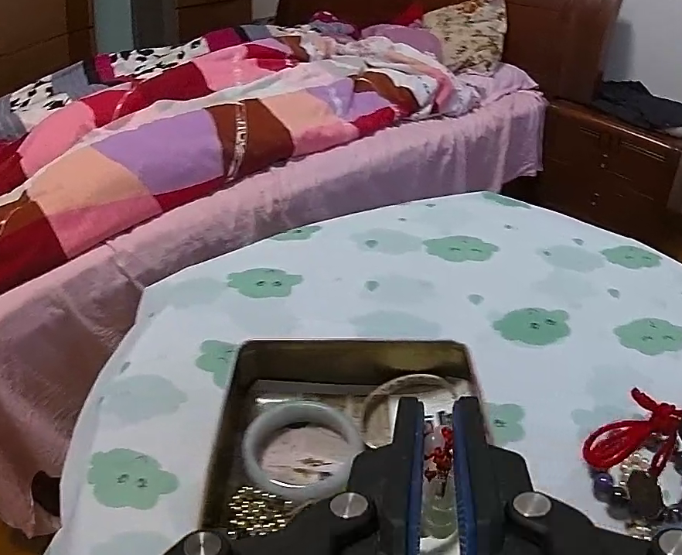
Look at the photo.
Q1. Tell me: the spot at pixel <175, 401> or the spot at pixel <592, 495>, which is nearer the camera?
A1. The spot at pixel <592, 495>.

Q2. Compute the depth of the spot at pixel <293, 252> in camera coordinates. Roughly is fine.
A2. 46 centimeters.

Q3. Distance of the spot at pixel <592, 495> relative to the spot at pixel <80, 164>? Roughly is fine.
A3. 94 centimeters.

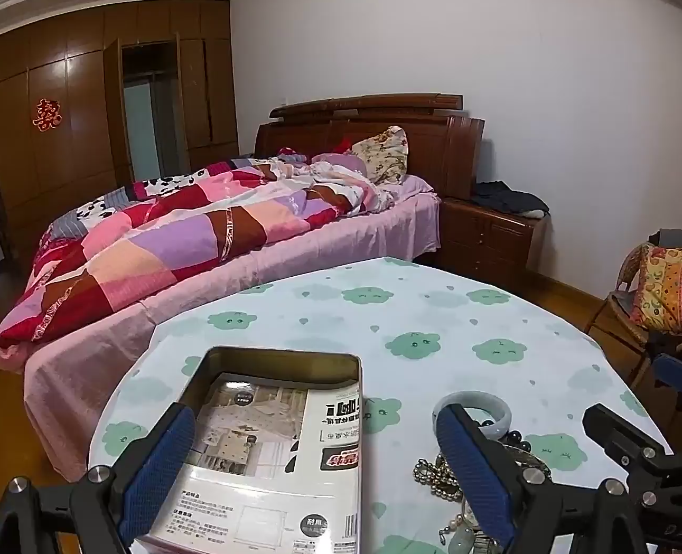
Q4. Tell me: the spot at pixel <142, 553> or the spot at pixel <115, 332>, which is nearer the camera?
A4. The spot at pixel <142, 553>.

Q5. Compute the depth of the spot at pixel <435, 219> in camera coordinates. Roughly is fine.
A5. 167 centimeters.

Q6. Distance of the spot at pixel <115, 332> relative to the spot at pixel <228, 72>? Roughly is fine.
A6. 345 centimeters.

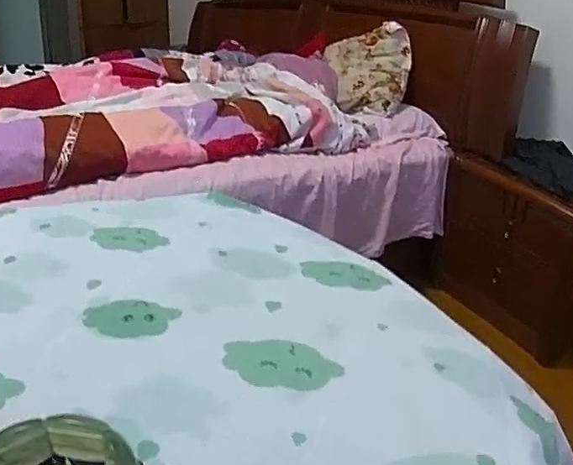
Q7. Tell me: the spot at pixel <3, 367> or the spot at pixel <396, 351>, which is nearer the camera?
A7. The spot at pixel <3, 367>.

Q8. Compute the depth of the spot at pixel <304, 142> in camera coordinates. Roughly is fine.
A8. 138 centimeters.

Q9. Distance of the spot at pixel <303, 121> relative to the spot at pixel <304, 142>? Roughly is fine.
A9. 6 centimeters.

